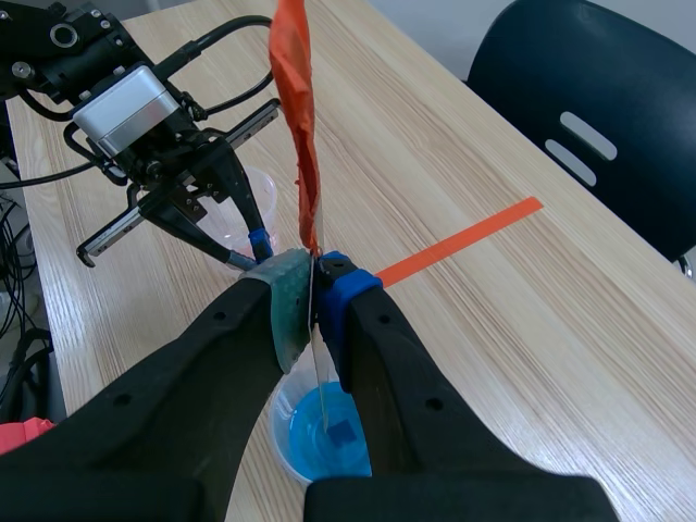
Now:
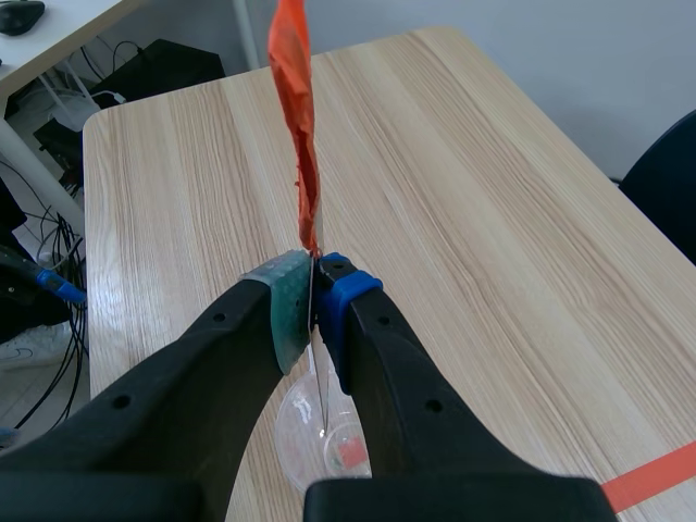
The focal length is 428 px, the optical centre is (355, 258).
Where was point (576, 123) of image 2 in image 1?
[452, 57]
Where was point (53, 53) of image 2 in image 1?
out of view
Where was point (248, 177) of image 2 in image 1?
hidden
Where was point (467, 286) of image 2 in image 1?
[334, 144]
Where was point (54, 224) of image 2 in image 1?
out of view
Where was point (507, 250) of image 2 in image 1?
[365, 119]
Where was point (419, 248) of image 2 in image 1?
hidden
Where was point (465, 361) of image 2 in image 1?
[332, 190]
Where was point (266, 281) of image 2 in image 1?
on the gripper
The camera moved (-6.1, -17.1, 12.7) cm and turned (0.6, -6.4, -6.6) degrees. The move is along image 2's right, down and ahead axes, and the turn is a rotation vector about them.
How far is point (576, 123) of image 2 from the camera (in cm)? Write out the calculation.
In image 1: (452, 57)
Lens distortion: small
Corrected for the turn = (452, 57) rotated by (-0.6, 6.4, 6.6) degrees = (526, 71)
Parallax in y = 71 − 123 = -52 px
Pixels from centre = 71 − 258 = -187 px
Depth = (focal length × move down − pixels from centre × move ahead) ÷ parallax = (428 × (-17.1) − (-187) × 12.7) ÷ (-52) = (-7318.8 − (-2374.9)) ÷ (-52) = -4943.9 ÷ (-52) = 95.1 cm
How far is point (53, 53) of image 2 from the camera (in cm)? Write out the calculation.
In image 1: out of view, so can't triangulate
Depth ≈ 74.3 cm
